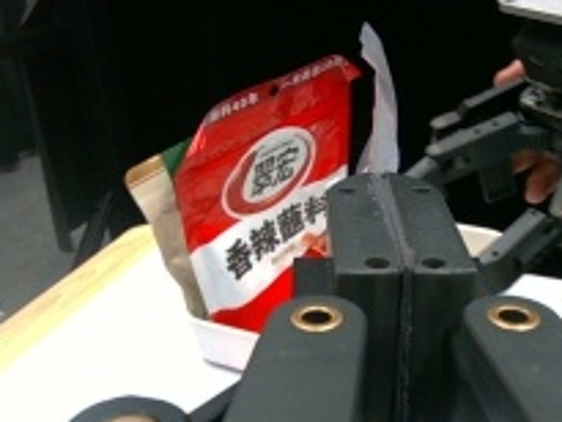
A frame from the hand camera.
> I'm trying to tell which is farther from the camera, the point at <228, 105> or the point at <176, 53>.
the point at <176, 53>
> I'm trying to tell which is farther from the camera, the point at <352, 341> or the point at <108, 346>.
the point at <108, 346>
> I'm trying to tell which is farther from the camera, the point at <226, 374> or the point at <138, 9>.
the point at <138, 9>
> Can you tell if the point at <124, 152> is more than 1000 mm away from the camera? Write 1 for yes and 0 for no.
1
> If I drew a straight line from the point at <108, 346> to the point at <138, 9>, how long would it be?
1039 mm
